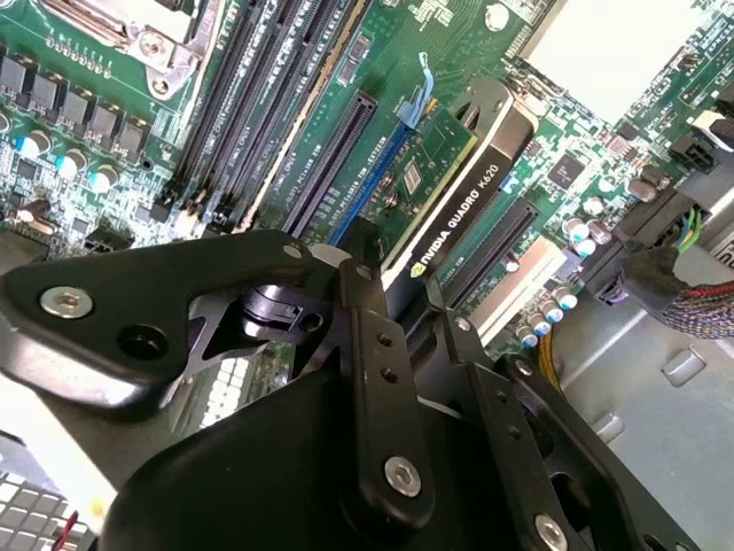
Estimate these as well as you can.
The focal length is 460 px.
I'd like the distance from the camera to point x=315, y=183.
Around 18.5 cm.
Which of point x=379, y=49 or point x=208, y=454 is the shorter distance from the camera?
Point x=208, y=454.
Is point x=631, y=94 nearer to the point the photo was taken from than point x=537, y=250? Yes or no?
Yes.
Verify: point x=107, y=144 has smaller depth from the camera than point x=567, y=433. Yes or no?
No.
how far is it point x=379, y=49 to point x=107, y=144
Around 11.1 cm.
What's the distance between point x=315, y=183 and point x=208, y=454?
Around 13.9 cm.
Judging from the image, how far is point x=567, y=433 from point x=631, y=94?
Around 13.1 cm.
